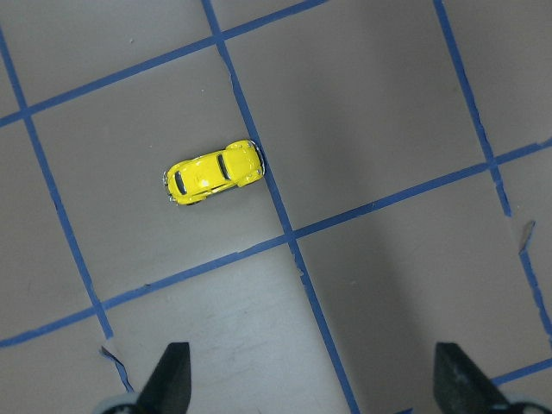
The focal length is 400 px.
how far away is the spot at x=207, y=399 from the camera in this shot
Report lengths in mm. 458 mm.
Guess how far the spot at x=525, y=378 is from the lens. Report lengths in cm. 44.4 cm.
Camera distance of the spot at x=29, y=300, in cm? 45.9 cm.
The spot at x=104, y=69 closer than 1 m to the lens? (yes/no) Yes.
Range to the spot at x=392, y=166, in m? 0.436 m.
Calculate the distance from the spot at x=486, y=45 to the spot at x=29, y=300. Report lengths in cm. 58.3 cm.
